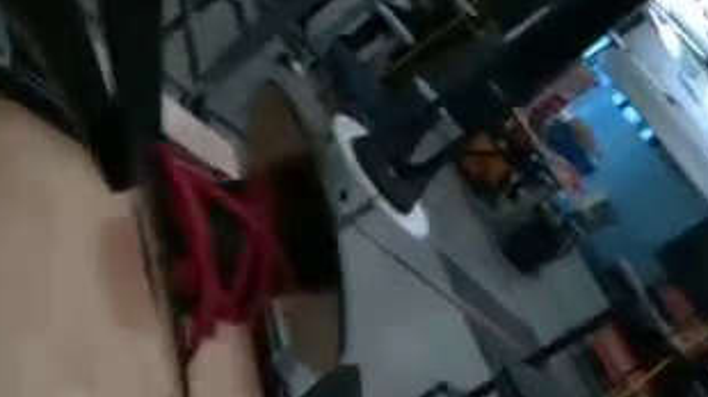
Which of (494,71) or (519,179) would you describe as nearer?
(494,71)

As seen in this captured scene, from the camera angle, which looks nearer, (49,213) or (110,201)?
(49,213)

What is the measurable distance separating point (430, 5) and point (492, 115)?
6.604 ft

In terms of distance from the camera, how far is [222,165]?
846 mm

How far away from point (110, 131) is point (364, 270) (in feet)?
10.51

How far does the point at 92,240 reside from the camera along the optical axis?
0.58 m

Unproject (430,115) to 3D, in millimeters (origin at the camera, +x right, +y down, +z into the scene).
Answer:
(201, -214, 1964)

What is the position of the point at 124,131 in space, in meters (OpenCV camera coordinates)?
(-0.050, -0.014, 0.164)

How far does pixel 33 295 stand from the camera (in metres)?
0.49

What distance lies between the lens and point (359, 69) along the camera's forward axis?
3.23m

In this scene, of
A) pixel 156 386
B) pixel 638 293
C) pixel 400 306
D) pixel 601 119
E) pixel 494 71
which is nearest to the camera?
pixel 156 386

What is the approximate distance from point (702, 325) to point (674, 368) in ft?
0.56

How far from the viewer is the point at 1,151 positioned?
1.822 feet

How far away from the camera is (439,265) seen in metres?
4.34

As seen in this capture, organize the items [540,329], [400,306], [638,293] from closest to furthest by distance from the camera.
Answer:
1. [638,293]
2. [400,306]
3. [540,329]

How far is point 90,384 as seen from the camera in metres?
0.48

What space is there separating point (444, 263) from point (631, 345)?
1.80 m

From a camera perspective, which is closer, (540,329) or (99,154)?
(99,154)

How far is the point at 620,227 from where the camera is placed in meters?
4.70

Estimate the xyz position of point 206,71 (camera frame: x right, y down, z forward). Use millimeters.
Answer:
(-576, -491, 2970)

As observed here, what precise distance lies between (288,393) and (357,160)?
4.170 feet

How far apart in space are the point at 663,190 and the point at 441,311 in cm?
181.7

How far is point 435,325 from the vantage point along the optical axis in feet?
12.01
